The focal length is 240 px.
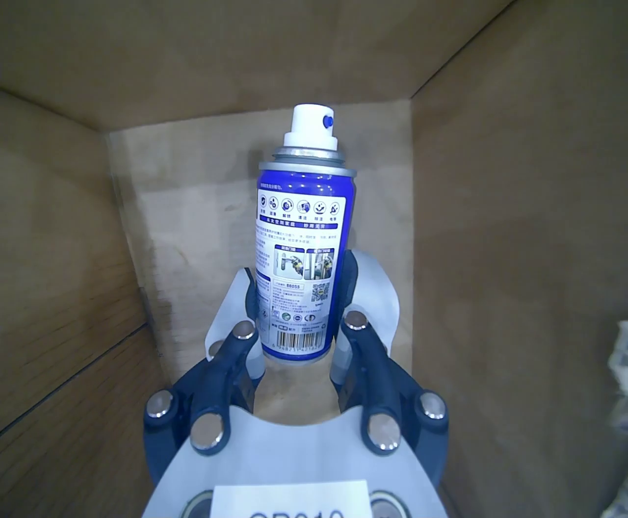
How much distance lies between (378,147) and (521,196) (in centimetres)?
10.2

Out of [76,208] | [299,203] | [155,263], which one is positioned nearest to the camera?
[299,203]

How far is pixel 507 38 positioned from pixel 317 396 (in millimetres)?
257

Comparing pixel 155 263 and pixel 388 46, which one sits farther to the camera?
pixel 155 263

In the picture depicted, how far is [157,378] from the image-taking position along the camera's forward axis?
0.602 feet

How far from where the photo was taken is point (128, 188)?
16.9 cm

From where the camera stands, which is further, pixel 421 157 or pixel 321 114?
pixel 421 157

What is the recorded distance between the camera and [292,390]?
20.9cm

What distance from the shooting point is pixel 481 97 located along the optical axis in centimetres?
10.0

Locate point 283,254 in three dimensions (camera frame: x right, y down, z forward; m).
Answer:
(-0.010, 0.000, 0.096)

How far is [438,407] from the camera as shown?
0.067 m

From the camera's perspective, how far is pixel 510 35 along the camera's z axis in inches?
3.08

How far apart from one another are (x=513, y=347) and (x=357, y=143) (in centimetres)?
14.9

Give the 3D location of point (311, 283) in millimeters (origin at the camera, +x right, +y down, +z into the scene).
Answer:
(1, 12, 100)

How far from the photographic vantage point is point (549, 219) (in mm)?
81

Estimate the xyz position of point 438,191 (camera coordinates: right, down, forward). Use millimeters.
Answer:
(81, -40, 145)

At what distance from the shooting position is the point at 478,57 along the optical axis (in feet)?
0.316

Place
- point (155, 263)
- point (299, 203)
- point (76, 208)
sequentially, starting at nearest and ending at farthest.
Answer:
point (299, 203) → point (76, 208) → point (155, 263)

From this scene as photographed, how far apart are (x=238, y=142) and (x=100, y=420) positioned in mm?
190

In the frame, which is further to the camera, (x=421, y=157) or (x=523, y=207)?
(x=421, y=157)

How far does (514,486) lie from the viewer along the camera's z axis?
102 millimetres

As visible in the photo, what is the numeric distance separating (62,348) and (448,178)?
225 millimetres
